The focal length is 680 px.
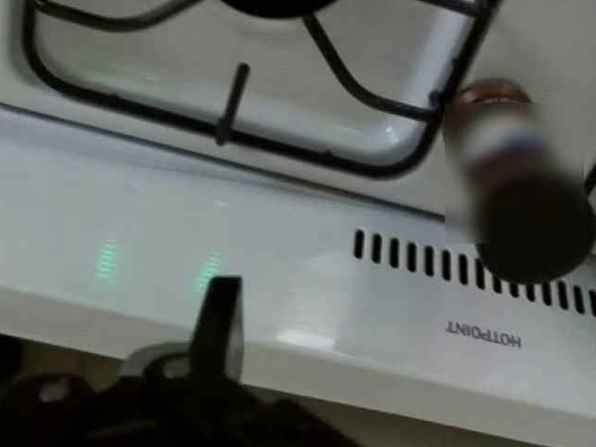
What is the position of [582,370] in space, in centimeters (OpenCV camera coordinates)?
(16.2, 8.4, 39.1)

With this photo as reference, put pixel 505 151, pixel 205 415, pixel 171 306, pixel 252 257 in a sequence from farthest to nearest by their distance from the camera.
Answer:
pixel 252 257, pixel 171 306, pixel 505 151, pixel 205 415

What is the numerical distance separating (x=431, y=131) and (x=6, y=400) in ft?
1.047

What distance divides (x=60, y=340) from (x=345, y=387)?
0.146 meters

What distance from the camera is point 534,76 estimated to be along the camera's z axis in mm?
370

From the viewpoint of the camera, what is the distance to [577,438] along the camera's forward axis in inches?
15.39

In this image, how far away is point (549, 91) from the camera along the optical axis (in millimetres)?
374

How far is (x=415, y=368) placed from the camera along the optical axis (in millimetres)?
358

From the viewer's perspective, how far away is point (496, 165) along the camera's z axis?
30.5 cm

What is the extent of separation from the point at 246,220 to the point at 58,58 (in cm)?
13.6

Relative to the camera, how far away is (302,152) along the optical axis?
0.398 meters

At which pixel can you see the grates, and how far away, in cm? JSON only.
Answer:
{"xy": [228, 133], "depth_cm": 38.6}

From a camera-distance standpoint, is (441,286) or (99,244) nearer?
(99,244)

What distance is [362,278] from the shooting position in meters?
0.381

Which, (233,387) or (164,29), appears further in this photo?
(164,29)

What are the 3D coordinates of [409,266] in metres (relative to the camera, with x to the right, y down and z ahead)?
(0.065, 0.025, 0.395)

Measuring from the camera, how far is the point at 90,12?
0.365m

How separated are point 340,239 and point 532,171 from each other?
0.431 ft
